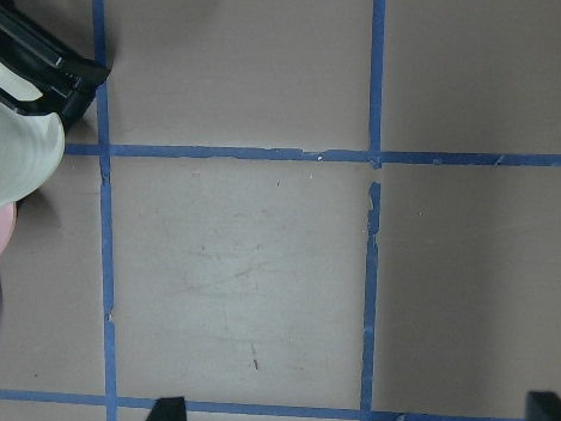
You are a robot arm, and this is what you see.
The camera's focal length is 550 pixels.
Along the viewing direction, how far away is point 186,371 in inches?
20.0 inches from the camera.

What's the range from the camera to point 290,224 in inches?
Somewhere near 18.8 inches.

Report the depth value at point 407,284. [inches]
It's roughly 18.6 inches from the lens.

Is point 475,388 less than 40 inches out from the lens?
yes

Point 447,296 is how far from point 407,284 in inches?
It's about 1.4 inches.

